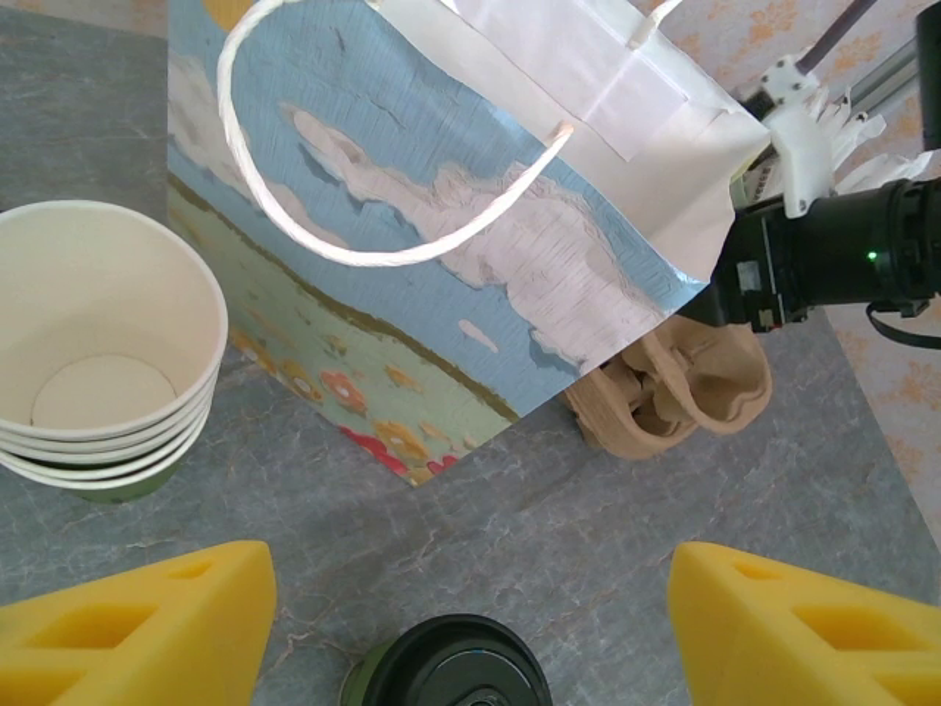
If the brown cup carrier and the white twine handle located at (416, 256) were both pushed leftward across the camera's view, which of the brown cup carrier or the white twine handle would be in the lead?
the white twine handle
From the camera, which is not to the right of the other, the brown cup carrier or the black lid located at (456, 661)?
the black lid
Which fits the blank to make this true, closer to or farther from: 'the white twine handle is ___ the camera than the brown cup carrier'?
closer to
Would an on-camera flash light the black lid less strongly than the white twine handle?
yes
